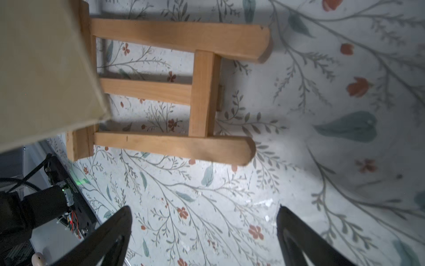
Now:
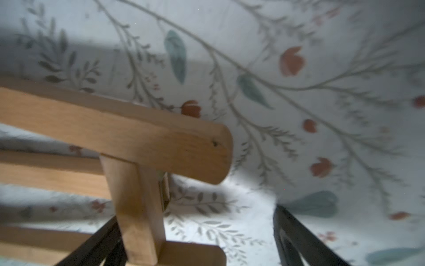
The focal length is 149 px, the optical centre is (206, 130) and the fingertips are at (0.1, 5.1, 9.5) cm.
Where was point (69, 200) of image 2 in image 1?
[155, 119]
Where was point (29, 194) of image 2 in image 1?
[133, 114]
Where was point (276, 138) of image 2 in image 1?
[316, 61]
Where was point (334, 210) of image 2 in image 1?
[373, 134]
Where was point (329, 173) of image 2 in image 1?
[366, 93]
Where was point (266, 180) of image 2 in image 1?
[304, 100]
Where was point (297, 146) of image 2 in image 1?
[335, 67]
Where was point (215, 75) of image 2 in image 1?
[273, 18]
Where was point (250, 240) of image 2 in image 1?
[285, 164]
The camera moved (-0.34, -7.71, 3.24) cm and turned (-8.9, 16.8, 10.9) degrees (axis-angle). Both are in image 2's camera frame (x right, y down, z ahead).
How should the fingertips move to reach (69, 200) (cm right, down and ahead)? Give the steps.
In image 1: (155, 119)
Lens distortion: small
Corrected for the turn = (155, 119) rotated by (8.9, -16.8, -10.9) degrees = (93, 108)
Shift in y = 108 − 200 = -92 px
Pixels from centre = 108 − 130 = -22 px
Depth = (focal length × move down − pixels from centre × move ahead) / shift = (149 × (-7.71) − (-22) × 3.24) / (-92) = (-1148.79 − (-71.28)) / (-92) = -1077.51 / (-92) = 11.7 cm
Right of the camera ≈ -10.8 cm
Down from the camera ≈ 5.1 cm
From the fingertips = (right, down, depth) − fingertips = (-10.8, 5.1, 11.7) − (0.1, 5.1, 9.5) = (-10.9, 0.0, 2.2) cm
If I closed now, would that point be between the fingertips? no
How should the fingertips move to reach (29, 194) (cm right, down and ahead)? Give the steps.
In image 1: (133, 114)
Lens distortion: small
Corrected for the turn = (133, 114) rotated by (8.9, -16.8, -10.9) degrees = (60, 106)
Shift in y = 106 − 194 = -88 px
Pixels from centre = 106 − 130 = -24 px
Depth = (focal length × move down − pixels from centre × move ahead) / shift = (149 × (-7.71) − (-24) × 3.24) / (-88) = (-1148.79 − (-77.76)) / (-88) = -1071.03 / (-88) = 12.2 cm
Right of the camera ≈ -14.5 cm
Down from the camera ≈ 4.9 cm
From the fingertips = (right, down, depth) − fingertips = (-14.5, 4.9, 12.2) − (0.1, 5.1, 9.5) = (-14.6, -0.2, 2.7) cm
If I closed now, would that point be between the fingertips? no
